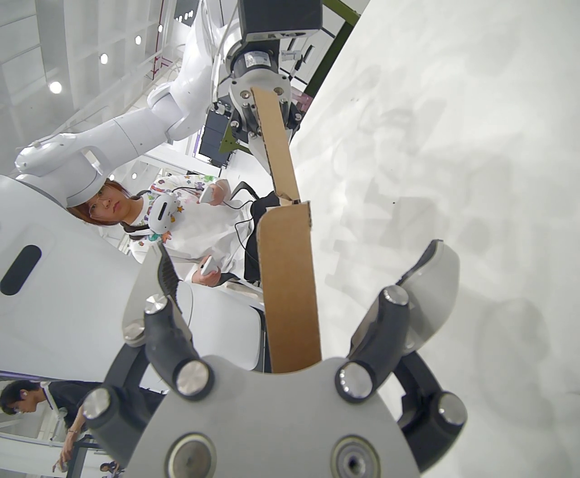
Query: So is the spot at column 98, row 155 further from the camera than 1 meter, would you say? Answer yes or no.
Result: No
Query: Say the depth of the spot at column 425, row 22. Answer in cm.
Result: 25.4
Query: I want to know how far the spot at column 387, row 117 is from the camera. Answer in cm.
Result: 28.6
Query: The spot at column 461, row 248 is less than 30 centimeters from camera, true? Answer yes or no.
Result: Yes
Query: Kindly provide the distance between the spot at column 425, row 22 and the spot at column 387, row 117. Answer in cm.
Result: 13.2
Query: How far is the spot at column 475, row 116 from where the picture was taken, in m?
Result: 0.178
